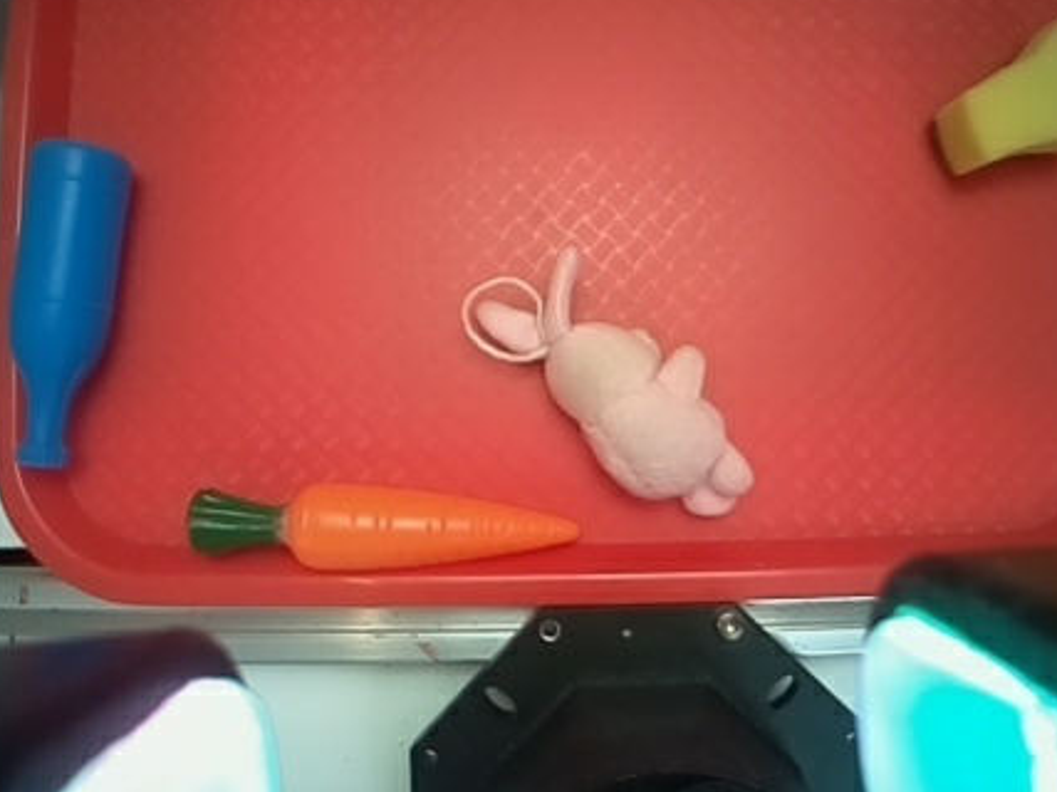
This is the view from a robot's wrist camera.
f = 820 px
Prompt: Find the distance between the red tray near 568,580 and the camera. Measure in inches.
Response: 10.4 inches

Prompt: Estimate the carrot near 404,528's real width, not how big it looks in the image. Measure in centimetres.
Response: 2.5 centimetres

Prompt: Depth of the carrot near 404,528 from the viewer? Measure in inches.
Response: 10.3 inches

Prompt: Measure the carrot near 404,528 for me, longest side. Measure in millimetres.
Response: 129 millimetres

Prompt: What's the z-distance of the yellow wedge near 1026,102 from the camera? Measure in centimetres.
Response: 27.4 centimetres

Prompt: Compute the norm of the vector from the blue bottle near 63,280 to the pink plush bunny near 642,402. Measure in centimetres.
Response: 19.0 centimetres

